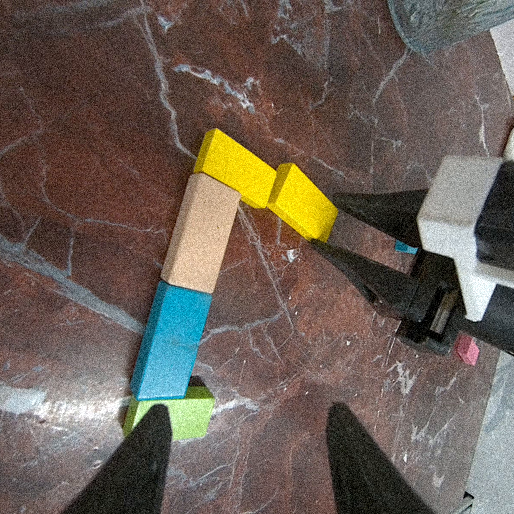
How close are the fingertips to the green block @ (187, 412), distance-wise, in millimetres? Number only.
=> 96
